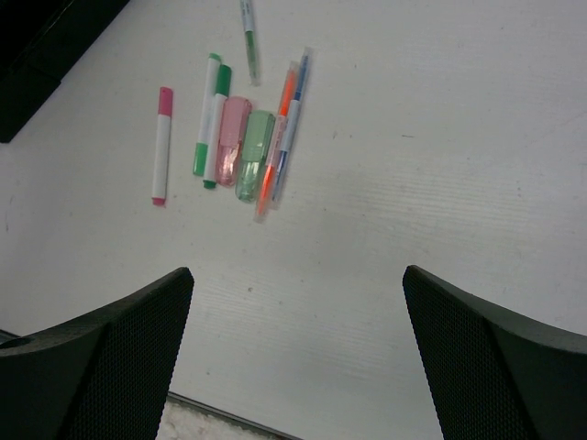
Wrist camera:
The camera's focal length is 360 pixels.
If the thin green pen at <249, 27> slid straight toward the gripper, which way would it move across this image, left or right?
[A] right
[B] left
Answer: [A] right
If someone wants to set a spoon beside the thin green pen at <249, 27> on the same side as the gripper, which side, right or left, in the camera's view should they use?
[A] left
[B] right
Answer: [B] right
